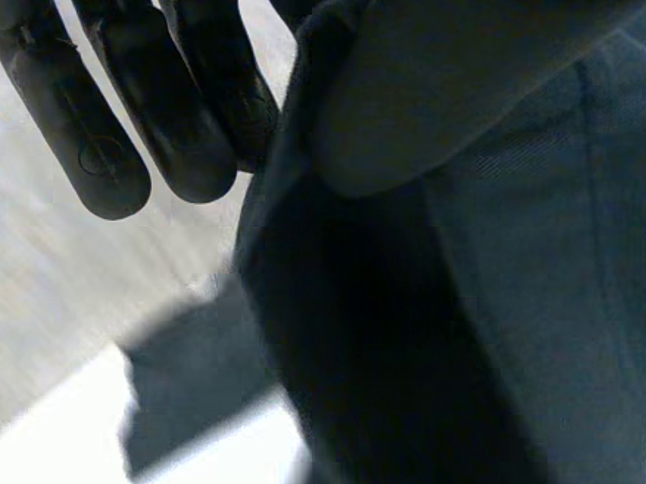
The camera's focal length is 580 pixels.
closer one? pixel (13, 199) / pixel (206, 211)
Pixel (13, 199)
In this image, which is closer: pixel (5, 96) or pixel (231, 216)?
Pixel (5, 96)
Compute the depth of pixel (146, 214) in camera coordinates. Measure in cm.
About 62.1 cm
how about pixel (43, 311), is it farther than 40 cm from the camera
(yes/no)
Yes
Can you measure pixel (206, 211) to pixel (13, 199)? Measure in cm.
About 20.5 cm
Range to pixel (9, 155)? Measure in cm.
About 55.2 cm
